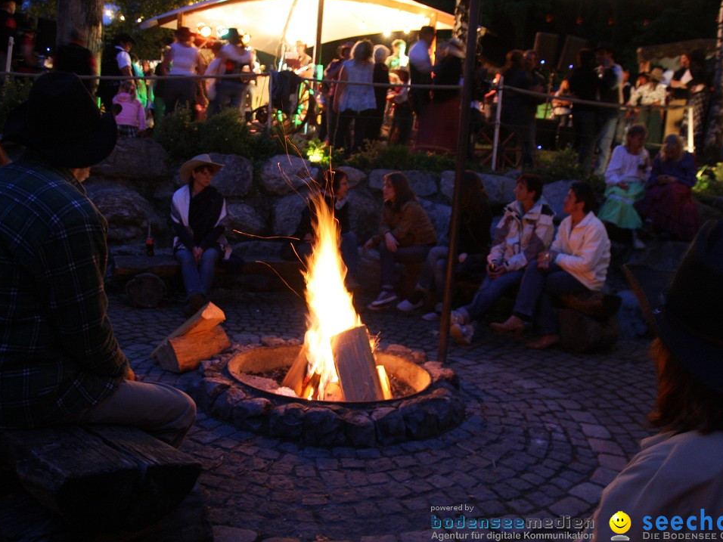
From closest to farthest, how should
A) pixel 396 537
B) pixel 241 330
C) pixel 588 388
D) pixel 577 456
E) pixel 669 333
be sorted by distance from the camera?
pixel 669 333 → pixel 396 537 → pixel 577 456 → pixel 588 388 → pixel 241 330

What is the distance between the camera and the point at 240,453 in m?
3.89

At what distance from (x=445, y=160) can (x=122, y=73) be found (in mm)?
5015

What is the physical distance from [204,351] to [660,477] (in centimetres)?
418

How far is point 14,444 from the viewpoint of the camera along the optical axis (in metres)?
2.54

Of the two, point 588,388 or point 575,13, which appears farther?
point 575,13

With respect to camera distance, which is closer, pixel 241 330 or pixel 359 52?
pixel 241 330

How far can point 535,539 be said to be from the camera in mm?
3190

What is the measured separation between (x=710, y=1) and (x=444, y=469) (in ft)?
75.3

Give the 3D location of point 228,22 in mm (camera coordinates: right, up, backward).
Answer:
(-2563, 4781, -13144)

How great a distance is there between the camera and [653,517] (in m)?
1.43

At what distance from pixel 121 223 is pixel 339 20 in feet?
22.9

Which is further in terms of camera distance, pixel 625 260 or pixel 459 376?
pixel 625 260

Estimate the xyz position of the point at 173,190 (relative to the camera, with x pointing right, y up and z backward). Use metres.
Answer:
(-2.37, 1.01, -8.65)

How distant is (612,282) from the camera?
8.55 m

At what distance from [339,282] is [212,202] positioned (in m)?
2.43

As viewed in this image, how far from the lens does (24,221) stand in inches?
100

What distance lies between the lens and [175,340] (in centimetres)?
511

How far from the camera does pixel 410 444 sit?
13.5ft

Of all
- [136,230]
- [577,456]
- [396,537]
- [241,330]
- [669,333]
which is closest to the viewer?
[669,333]

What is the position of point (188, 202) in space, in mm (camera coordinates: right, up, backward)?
(-1805, 711, -7159)

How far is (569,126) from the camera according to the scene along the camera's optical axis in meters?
12.7

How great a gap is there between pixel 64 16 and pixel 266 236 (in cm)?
425
